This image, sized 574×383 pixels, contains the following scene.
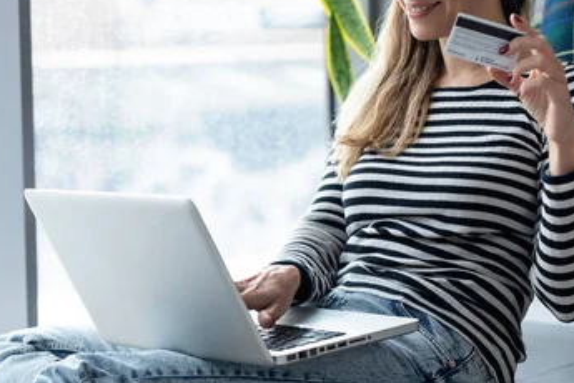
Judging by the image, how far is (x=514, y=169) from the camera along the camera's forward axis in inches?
69.7

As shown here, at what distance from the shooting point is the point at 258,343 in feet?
5.06

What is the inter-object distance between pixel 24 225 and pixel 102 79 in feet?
1.55

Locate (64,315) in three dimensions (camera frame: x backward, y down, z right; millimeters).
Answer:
(-2700, 232, -417)

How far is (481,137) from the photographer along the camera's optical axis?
181 cm

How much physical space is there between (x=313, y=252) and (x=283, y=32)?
1.48 m

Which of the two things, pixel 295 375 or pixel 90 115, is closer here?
pixel 295 375

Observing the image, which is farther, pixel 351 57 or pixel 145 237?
pixel 351 57

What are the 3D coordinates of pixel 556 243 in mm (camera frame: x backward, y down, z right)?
(-1664, 61, 316)

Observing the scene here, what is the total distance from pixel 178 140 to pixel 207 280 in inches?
58.7

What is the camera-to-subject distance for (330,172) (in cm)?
201

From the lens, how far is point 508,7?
1.90 metres

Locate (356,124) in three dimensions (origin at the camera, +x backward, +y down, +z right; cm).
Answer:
(-197, -9, 10)

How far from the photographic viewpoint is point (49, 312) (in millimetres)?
2671

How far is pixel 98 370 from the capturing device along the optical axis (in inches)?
63.0

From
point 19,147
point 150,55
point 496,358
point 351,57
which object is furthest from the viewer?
point 351,57

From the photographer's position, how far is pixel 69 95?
106 inches

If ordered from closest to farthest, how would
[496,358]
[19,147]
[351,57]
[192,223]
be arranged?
[192,223]
[496,358]
[19,147]
[351,57]

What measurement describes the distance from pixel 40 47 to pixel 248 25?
69 centimetres

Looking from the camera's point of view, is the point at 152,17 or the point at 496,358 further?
the point at 152,17

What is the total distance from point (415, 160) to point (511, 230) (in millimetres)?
160

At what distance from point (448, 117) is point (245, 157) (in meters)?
1.35

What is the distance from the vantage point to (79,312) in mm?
2742
